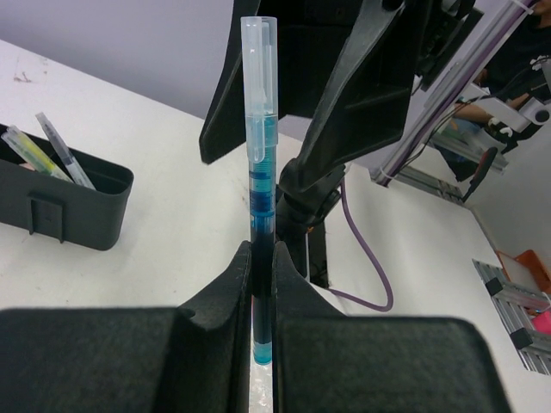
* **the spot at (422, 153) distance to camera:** 1077 mm.
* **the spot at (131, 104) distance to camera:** 639 mm.
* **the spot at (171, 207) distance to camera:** 502 mm.
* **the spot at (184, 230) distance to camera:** 483 mm.
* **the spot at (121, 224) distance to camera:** 416 mm.
